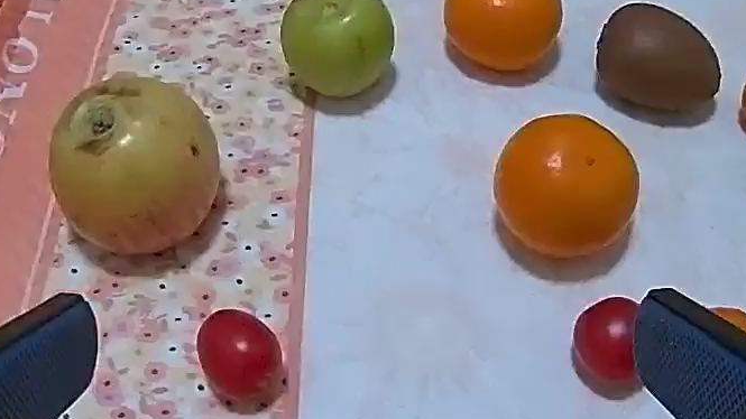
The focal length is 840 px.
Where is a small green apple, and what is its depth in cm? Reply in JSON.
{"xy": [335, 29], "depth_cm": 37.3}
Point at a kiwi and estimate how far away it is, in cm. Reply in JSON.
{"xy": [653, 59], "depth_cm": 37.6}
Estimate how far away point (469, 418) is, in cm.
29.1
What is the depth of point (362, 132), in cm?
38.7
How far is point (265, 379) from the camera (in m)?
0.28
